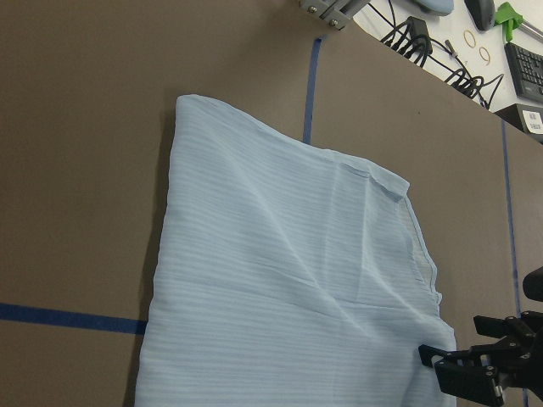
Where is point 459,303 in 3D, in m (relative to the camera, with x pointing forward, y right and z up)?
(0.498, 0.237, -0.123)

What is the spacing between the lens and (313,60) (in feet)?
1.510

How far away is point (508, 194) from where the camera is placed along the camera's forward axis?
2.062 ft

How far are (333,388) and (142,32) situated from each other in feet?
1.210

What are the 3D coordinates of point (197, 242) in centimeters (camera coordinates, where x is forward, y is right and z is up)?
(32.8, -6.2, -3.0)

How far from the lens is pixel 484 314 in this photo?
1.710 ft

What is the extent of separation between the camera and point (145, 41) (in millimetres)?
352

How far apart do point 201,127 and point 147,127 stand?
0.152ft

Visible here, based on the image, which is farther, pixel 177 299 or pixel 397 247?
pixel 397 247

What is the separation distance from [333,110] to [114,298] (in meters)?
0.310

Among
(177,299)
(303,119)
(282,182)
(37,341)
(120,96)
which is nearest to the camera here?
(37,341)

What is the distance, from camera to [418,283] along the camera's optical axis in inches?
18.37

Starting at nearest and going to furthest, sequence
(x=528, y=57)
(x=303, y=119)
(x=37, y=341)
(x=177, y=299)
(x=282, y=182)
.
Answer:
(x=37, y=341) → (x=177, y=299) → (x=282, y=182) → (x=303, y=119) → (x=528, y=57)

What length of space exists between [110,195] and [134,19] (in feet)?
0.540

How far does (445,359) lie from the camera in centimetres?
39.4

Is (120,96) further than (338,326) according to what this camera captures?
No

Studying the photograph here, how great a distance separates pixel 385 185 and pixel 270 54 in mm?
200

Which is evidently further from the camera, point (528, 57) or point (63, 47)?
point (528, 57)

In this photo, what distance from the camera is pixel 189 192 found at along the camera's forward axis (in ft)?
1.094

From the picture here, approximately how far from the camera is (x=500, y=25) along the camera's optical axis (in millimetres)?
998

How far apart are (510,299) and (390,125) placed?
0.307 metres

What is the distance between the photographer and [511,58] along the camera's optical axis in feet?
3.199

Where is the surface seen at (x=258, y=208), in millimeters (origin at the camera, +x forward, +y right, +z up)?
(372, -13, -2)
